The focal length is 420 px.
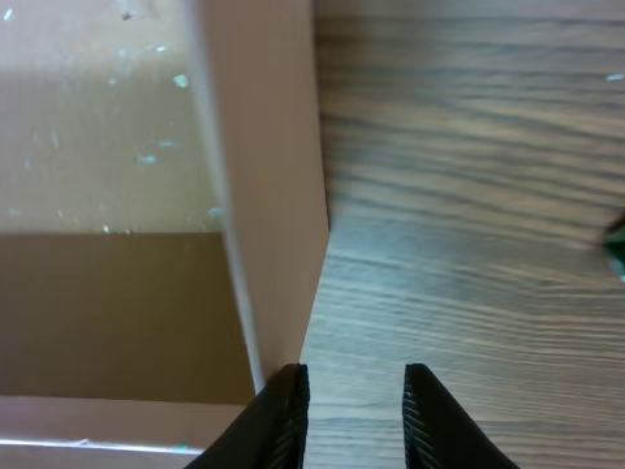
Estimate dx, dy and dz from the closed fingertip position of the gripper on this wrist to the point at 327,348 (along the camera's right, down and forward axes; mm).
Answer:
(0, 24, 123)

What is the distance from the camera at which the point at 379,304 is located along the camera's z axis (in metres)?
0.199

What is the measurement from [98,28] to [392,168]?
118 mm

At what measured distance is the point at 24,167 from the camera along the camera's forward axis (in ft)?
0.633

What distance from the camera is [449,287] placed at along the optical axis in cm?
18.8

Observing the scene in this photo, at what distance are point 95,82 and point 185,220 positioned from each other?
6.4 centimetres

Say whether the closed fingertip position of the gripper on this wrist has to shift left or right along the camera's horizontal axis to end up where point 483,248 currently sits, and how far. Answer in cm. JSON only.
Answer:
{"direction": "right", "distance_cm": 6.6}

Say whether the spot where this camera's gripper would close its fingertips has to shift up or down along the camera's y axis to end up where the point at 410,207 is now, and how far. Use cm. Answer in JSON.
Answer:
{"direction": "up", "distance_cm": 4.6}

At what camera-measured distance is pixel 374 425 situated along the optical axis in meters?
0.240

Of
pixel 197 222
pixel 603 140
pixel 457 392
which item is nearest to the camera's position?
pixel 603 140

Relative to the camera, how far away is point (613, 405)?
0.206 meters

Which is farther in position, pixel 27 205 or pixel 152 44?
pixel 27 205

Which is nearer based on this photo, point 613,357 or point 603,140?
point 603,140

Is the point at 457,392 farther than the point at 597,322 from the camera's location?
Yes

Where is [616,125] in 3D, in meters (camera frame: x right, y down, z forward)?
(0.111, -0.040, 0.144)

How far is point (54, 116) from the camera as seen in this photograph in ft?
0.582

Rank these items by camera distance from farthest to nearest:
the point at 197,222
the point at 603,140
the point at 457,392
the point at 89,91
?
the point at 457,392 → the point at 197,222 → the point at 89,91 → the point at 603,140

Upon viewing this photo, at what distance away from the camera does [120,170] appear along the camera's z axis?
18.4cm

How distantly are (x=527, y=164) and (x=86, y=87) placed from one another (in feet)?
0.565

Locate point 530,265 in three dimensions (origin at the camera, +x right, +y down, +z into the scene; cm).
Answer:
(9.5, 1.3, 17.6)

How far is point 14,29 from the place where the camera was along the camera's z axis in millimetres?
161

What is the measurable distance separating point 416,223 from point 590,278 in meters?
0.081

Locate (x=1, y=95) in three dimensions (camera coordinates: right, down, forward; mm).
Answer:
(-122, -55, 177)

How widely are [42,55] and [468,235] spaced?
0.179 meters

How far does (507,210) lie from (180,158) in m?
0.135

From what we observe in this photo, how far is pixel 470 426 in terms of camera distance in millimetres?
63

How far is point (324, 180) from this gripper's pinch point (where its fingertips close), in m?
0.097
